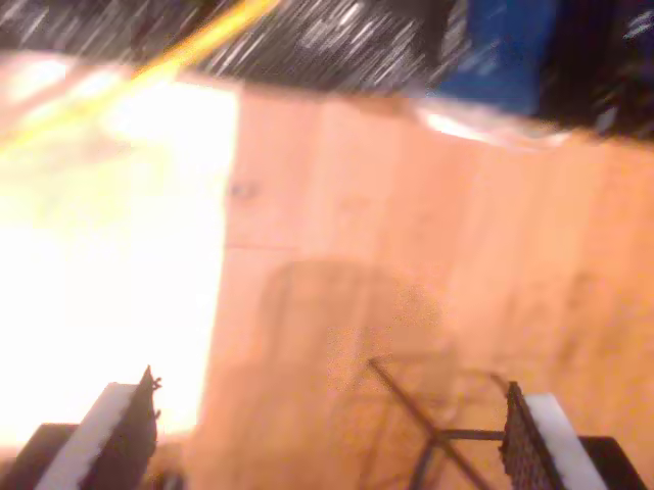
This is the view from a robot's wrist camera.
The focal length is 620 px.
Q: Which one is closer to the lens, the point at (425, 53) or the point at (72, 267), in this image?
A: The point at (425, 53)
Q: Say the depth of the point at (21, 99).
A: 0.202 meters
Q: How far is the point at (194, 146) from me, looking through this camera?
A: 0.273 meters
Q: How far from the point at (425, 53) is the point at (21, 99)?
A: 0.141 meters
